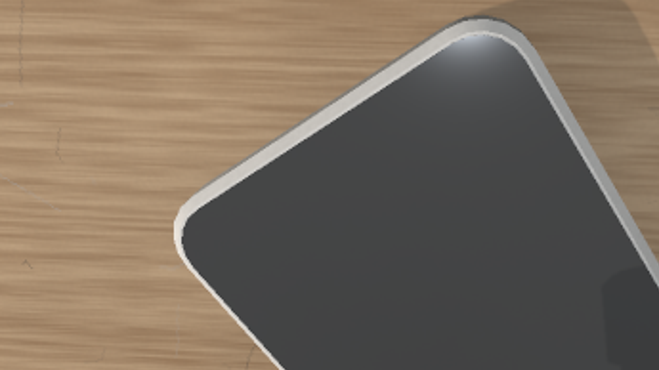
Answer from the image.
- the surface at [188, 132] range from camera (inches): 4.5
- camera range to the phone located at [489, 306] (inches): 4.2
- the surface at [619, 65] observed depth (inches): 3.8
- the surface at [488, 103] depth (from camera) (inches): 3.7
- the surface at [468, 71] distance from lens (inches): 3.6
